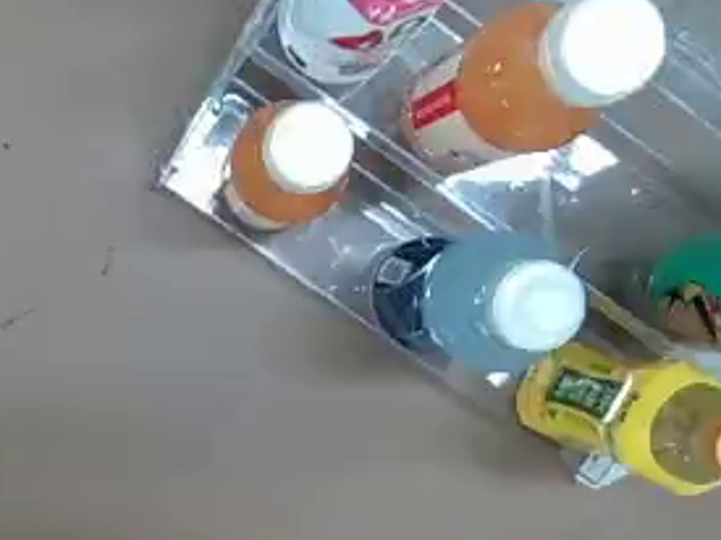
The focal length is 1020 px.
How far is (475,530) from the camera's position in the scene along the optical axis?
0.691 meters

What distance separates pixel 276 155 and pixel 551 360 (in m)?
0.271

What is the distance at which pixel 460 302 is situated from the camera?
496 millimetres

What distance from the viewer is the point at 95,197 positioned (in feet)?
2.119

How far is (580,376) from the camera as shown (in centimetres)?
61.8

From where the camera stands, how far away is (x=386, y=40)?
482 mm

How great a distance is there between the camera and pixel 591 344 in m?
0.651

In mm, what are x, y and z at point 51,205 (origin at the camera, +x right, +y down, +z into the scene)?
(-198, -42, 641)

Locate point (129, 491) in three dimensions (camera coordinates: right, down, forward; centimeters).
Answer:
(-15.2, 14.6, 64.9)

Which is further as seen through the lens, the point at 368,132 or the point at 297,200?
the point at 368,132

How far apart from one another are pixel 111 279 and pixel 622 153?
0.318m

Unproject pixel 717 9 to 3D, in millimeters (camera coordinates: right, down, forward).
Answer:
(161, -118, 527)

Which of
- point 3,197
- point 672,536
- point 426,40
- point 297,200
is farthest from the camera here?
point 672,536

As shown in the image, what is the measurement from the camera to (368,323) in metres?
0.676

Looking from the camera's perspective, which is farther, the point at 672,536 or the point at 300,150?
the point at 672,536

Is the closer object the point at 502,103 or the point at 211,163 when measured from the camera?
the point at 502,103

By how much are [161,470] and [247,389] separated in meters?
0.079

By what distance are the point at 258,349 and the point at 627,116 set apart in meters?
0.257

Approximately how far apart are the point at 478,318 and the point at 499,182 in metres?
0.167

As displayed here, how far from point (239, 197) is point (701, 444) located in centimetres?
26.4

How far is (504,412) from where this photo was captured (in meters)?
0.694

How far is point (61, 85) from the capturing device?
642 millimetres

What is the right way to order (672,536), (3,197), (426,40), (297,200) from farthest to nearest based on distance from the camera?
(672,536) > (3,197) > (426,40) > (297,200)
